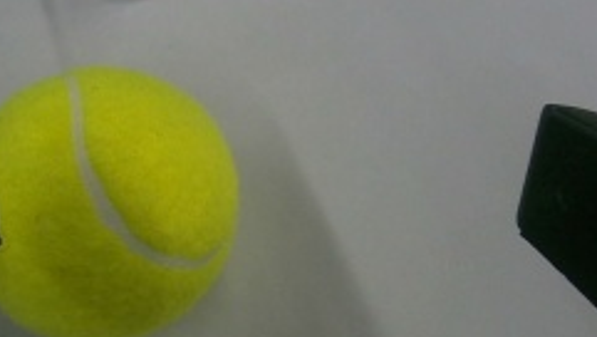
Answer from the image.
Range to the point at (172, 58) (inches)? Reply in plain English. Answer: The photo places the point at (172, 58) at a depth of 7.5 inches.
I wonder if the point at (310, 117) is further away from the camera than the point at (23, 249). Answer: Yes
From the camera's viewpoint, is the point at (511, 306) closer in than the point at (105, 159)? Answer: No
